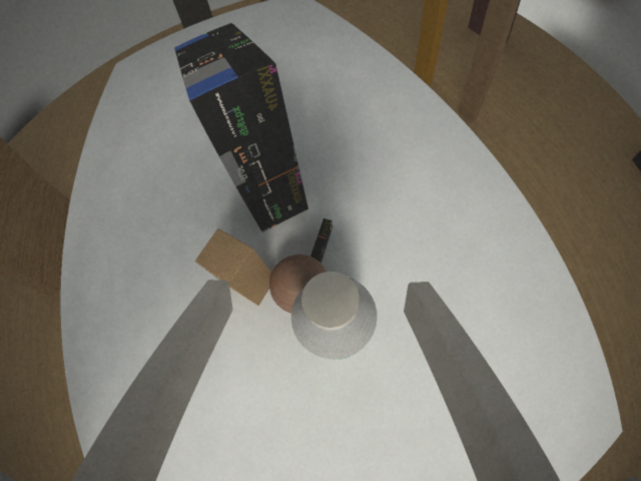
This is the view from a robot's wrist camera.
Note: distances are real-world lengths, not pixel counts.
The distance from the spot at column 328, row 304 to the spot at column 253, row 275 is 158 mm.
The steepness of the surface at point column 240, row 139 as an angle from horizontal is 90°.
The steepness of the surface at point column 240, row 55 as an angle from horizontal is 0°.
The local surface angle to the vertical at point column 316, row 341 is 26°.
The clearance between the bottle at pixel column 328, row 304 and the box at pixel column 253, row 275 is 68 mm.
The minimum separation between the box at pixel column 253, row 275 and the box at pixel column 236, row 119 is 45 mm.
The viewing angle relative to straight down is 25°.
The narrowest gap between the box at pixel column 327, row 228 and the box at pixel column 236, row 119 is 34 mm.
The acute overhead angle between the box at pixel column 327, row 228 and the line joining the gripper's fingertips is 73°.
